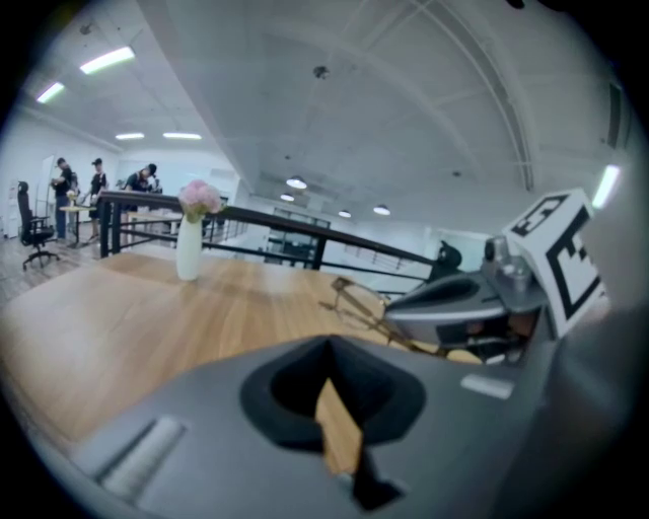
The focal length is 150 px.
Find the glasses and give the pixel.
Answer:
[356, 303]

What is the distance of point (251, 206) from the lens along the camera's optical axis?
19.516ft

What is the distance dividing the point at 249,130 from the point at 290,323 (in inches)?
147.02

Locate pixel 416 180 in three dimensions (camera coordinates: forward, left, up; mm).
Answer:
(4040, -2800, 2441)

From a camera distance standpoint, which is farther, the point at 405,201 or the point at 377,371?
the point at 405,201

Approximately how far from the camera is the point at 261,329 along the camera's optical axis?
0.288 m

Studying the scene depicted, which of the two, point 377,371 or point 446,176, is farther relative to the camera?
point 446,176

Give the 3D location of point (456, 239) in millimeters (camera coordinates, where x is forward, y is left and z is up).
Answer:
(4315, -4515, 680)

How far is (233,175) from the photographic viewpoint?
12.882 ft

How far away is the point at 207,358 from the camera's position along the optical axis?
178 millimetres

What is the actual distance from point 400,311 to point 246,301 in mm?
382

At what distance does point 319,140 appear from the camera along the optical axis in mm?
3223

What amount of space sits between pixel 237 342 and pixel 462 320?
31.7 centimetres

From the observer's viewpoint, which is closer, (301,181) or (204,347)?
(204,347)

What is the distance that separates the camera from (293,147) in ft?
11.661

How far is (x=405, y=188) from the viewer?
4.556 metres

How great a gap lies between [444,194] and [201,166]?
292.60 inches

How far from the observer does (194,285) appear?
1.182 feet
